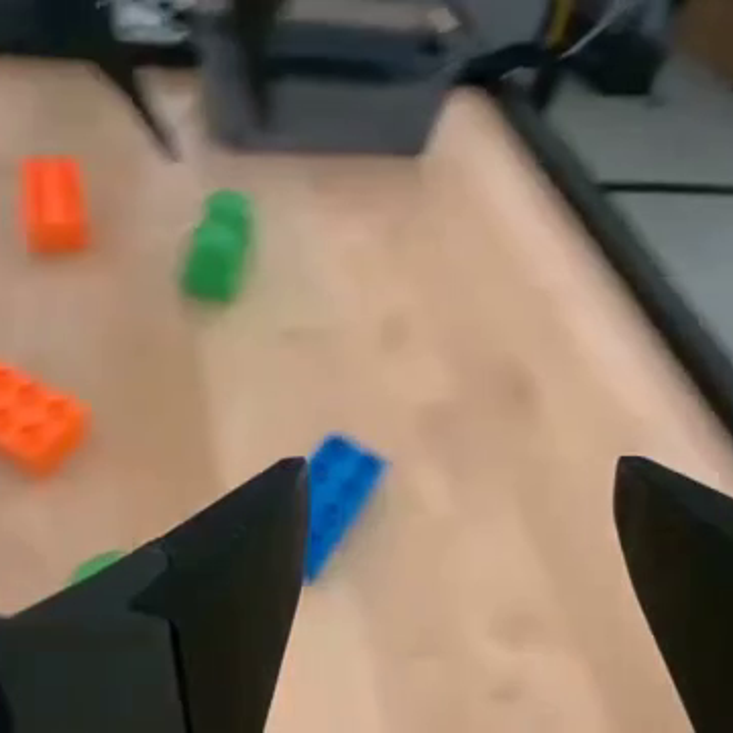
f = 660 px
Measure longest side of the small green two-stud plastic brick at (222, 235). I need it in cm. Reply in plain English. The maximum extent of the small green two-stud plastic brick at (222, 235) is roughly 6.4 centimetres.
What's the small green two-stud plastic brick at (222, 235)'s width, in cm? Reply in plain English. The true width of the small green two-stud plastic brick at (222, 235) is 3.1 centimetres.
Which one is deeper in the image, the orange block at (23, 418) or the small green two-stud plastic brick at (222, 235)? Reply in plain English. Of the small green two-stud plastic brick at (222, 235) and the orange block at (23, 418), the one with the larger depth is the small green two-stud plastic brick.
